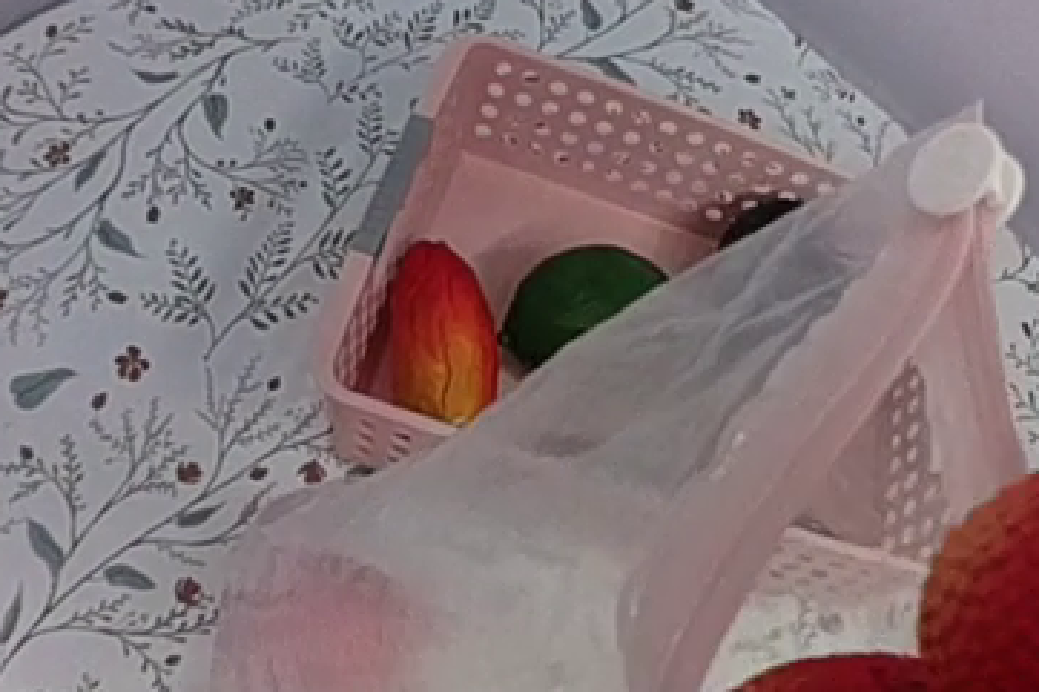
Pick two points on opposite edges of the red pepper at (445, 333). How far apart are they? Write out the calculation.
Real span ≈ 4.5 cm
Opposite edges: (391, 333), (495, 333)
Apparent span = 495 - 391 = 104 px
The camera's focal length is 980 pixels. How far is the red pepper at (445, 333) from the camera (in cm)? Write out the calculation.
Distance = focal length · real span / apparent span = 980 · 4.5 / 104 = 42.4 cm
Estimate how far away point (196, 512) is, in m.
0.39
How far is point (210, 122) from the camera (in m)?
0.49
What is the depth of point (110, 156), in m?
0.46
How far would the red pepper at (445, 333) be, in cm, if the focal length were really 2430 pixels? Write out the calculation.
Distance = focal length · real span / apparent span = 2430 · 4.5 / 104 = 105.1 cm
